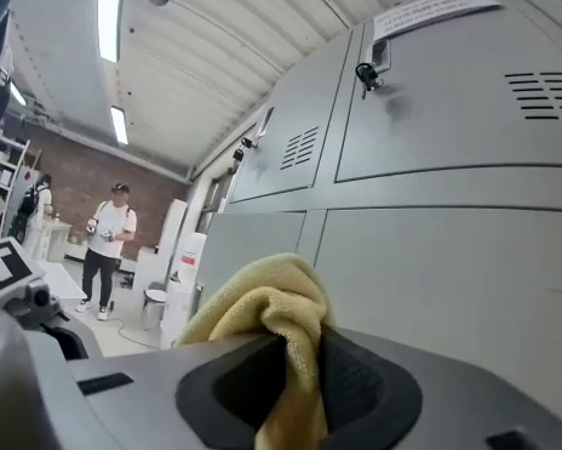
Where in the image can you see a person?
(109, 246)

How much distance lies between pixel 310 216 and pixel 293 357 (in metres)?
0.141

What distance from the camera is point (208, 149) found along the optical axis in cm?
345.1

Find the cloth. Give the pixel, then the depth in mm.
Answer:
(271, 326), 90 mm

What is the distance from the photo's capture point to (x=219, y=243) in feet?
1.117

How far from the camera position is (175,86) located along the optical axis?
1.903 meters

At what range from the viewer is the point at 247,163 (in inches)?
16.44

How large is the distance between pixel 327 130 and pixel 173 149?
14.795ft

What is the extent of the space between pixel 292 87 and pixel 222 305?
1.576ft

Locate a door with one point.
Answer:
[497, 280]

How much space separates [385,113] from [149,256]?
429.5 cm

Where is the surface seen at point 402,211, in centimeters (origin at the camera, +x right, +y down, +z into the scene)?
(9.1, -1.1, 12.0)

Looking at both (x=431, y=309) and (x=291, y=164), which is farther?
(x=291, y=164)

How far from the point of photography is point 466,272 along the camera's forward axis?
2.93 inches

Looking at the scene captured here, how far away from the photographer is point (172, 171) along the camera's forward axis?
4.235 metres

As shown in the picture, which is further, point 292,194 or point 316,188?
point 292,194

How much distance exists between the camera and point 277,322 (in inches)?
3.55

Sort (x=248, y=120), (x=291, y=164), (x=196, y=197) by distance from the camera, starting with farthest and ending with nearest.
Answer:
(x=196, y=197) > (x=248, y=120) > (x=291, y=164)

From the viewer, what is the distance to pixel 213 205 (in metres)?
3.611

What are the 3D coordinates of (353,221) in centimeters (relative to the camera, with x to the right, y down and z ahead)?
(6.3, -0.4, 15.3)
